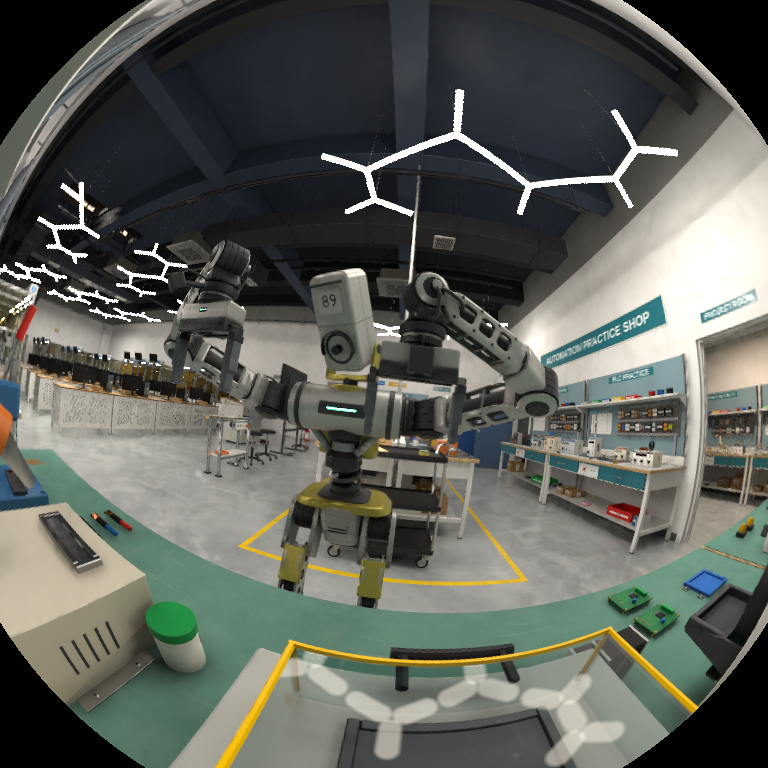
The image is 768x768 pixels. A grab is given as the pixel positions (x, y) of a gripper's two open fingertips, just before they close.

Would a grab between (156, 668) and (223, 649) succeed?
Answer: No

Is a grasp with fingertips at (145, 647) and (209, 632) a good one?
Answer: Yes

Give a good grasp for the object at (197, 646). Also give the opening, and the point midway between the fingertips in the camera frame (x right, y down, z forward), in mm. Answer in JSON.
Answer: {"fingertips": [[150, 657], [198, 618]], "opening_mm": 87, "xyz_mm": [-212, 257, 129]}

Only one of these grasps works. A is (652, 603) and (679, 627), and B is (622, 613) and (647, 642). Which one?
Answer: A

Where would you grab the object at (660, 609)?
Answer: [[642, 610], [671, 629]]

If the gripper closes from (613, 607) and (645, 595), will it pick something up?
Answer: Yes

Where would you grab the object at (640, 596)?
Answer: [[613, 591], [645, 610]]

